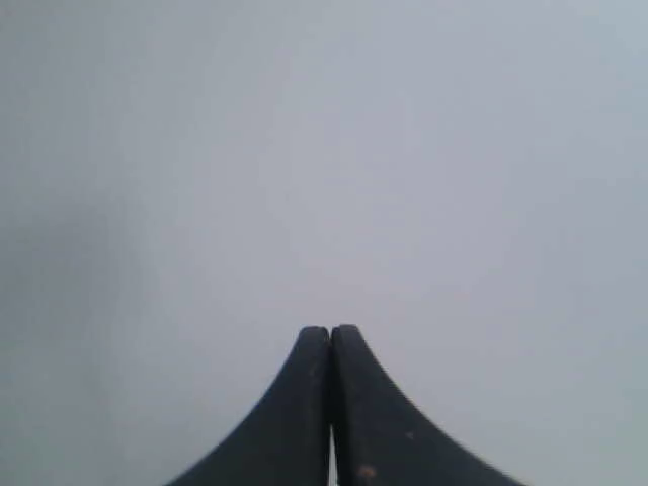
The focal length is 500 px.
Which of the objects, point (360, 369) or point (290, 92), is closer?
point (360, 369)

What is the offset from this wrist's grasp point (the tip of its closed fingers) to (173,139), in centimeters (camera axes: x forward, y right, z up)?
(27.0, -11.7, 10.0)

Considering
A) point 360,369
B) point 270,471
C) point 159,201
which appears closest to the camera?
point 270,471

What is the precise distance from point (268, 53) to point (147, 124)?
0.360 ft

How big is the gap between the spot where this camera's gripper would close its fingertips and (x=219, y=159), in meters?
0.29

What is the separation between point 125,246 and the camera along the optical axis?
1.265 ft

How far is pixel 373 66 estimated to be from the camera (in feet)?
1.29

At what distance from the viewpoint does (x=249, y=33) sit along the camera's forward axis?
39.4cm

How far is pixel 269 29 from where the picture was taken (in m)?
0.39

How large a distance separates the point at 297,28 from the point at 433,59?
11.0 centimetres

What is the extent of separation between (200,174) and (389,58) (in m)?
0.17

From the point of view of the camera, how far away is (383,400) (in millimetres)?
83

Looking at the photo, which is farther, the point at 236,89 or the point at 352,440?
the point at 236,89

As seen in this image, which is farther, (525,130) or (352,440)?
(525,130)

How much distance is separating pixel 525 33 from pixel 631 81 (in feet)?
0.29

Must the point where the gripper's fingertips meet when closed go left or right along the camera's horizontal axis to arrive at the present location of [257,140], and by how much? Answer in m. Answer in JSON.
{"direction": "left", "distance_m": 0.052}

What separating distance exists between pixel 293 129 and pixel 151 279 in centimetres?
16.0

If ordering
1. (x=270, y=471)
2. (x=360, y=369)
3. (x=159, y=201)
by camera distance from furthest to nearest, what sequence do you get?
1. (x=159, y=201)
2. (x=360, y=369)
3. (x=270, y=471)

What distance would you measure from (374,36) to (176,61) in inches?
6.14

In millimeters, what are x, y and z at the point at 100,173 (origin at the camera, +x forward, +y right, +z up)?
(388, -171, 39)

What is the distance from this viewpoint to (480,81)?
39.5cm

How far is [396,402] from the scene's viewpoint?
8.3 cm

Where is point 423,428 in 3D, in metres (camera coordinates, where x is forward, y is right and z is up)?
(0.075, 0.015, -0.031)

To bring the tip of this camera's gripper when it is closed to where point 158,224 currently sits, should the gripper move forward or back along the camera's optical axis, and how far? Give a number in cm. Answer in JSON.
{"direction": "forward", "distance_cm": 26.7}

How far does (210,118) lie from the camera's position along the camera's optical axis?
0.39 metres

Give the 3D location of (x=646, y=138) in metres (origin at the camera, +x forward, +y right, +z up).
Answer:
(0.391, 0.251, 0.066)

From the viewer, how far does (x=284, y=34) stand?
394 millimetres
